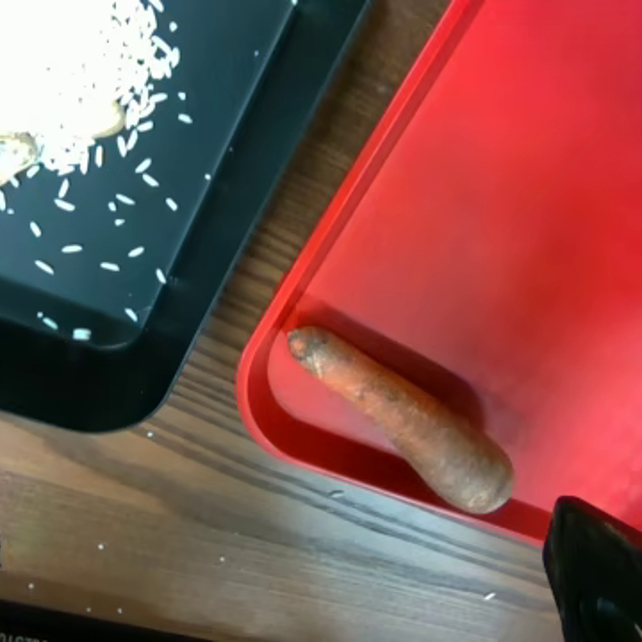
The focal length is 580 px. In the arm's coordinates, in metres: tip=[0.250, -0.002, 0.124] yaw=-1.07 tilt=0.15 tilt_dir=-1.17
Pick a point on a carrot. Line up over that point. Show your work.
Carrot: at (411, 423)
Spot straight below the gripper: (219, 286)
Error right in the picture ≈ 0.077 m
Error up in the picture ≈ -0.070 m
Picture right, in the arm's axes = (cos(yaw), sin(yaw)) = (cos(-1.07), sin(-1.07)) = (0.480, -0.877)
Picture up, in the arm's axes = (-sin(yaw), cos(yaw)) = (0.877, 0.480)
Move = error right × picture right + error up × picture up = 0.077 × (0.480, -0.877) + (-0.070) × (0.877, 0.480) = (-0.024, -0.101) m
New position = tip + move = (0.250, -0.002) + (-0.024, -0.101) = (0.226, -0.103) m
Length of the move = √((-0.024)² + (-0.101)²) = 0.104 m
Lined up before the move (within 0.02 m)? 0.104 ≥ 0.02, so no
